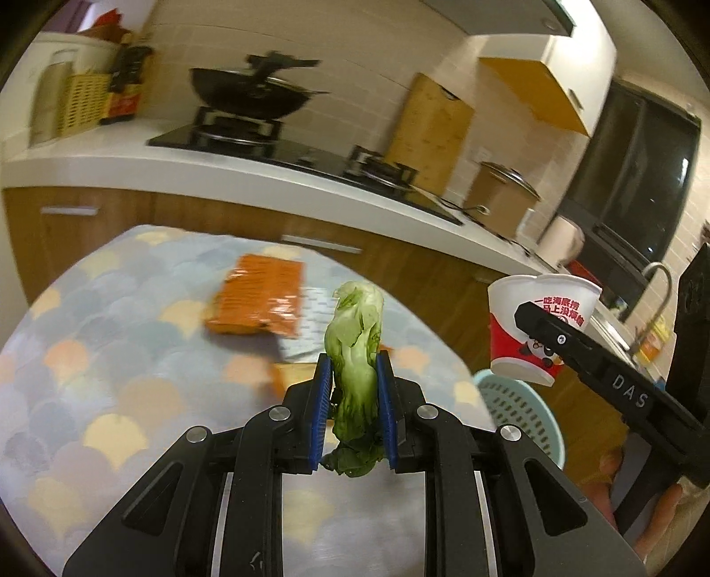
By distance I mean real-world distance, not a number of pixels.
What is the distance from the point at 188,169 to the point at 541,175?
142.5cm

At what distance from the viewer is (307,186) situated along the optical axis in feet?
1.265

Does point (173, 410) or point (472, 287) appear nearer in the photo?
point (173, 410)

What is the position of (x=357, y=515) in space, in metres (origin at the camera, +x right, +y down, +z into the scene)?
(0.002, 0.173, 0.163)

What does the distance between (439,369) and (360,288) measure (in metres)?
0.256

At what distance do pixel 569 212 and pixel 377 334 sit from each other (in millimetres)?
1619

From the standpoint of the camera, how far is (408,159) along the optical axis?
3.066 feet

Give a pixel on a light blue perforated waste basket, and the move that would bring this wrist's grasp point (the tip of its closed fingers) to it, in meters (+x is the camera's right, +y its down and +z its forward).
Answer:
(523,412), offset (0.375, 0.228, 0.352)

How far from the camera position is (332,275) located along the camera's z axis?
0.411 m

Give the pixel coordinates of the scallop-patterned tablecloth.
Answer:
(110, 354)

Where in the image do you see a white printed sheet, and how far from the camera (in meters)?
(310, 328), 0.252 meters

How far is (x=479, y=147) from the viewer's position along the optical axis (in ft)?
3.379

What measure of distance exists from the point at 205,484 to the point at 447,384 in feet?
1.074

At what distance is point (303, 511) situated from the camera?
5.98 inches

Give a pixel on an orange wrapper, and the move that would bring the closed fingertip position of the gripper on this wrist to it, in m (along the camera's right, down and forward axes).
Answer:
(261, 295), offset (-0.087, -0.033, 0.114)

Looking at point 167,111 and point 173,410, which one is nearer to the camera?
point 173,410

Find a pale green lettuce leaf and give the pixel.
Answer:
(356, 351)

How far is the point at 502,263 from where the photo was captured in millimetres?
667

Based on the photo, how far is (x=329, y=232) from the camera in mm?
462

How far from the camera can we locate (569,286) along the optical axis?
0.141m

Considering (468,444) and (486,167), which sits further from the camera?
(486,167)

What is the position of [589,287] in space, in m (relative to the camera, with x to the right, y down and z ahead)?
(0.156, -0.004, 0.132)
